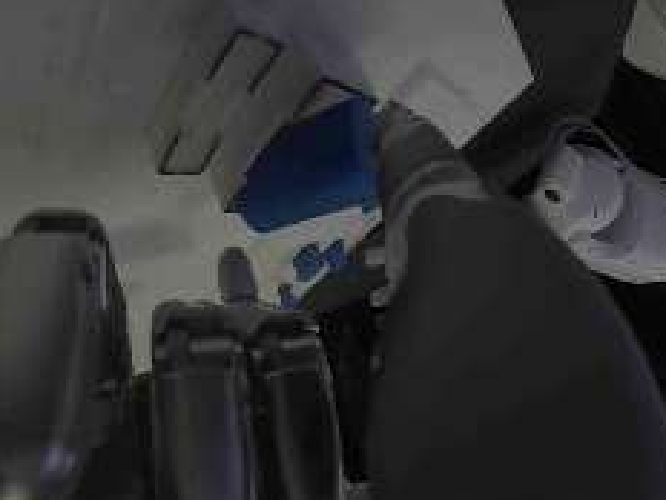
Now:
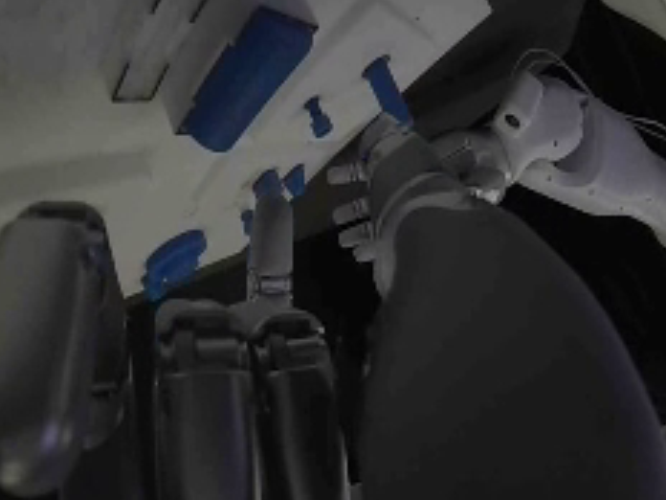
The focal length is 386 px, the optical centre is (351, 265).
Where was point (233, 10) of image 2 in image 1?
[295, 82]
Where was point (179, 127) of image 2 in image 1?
[228, 205]
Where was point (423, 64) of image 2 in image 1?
[467, 134]
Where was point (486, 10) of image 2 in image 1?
[528, 77]
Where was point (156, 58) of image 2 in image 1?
[208, 130]
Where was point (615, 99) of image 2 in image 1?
[650, 162]
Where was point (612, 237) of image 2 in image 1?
[652, 304]
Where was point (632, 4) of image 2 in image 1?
[655, 60]
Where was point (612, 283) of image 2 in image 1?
[647, 346]
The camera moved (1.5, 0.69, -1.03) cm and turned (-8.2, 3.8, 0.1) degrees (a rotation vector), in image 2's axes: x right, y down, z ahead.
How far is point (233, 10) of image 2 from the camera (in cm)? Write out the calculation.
In image 1: (295, 82)
Lens distortion: too large to triangulate
Depth by eye ≈ 12.2 cm
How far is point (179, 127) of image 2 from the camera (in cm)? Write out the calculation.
In image 1: (228, 205)
Lens distortion: too large to triangulate
Depth by eye ≈ 15.6 cm
